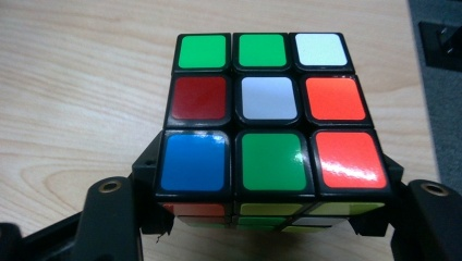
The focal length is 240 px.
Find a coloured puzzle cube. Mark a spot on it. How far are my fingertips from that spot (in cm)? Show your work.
Where the fingertips would meet: at (249, 144), depth ~ 11.2 cm
Coloured puzzle cube: at (271, 165), depth ~ 5.5 cm
Ahead = object depth - fingertip depth = 5.5 - 11.2 = -5.7 cm
Right of the fingertips ~ 0.1 cm
Down from the fingertips ~ 0.2 cm
Distance = sqrt(ahead**2 + right**2 + down**2) = sqrt((-5.7)**2 + 0.1**2 + 0.2**2) = 5.7 cm
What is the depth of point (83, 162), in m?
0.129
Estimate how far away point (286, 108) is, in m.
0.061
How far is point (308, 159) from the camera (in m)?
0.056
